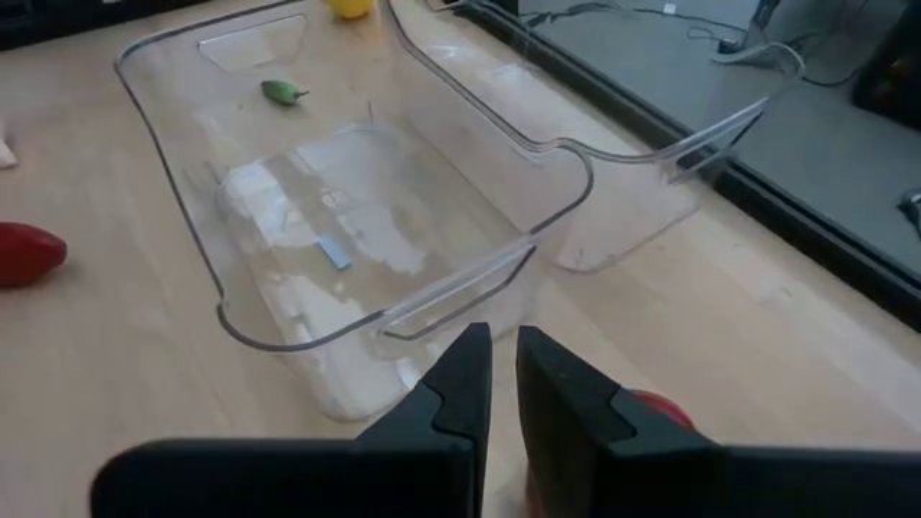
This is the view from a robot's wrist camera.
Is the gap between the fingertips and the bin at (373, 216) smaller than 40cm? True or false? True
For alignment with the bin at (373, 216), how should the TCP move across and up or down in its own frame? 7.6cm left, 3.2cm down
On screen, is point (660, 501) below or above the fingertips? Below
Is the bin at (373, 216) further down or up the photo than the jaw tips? Up
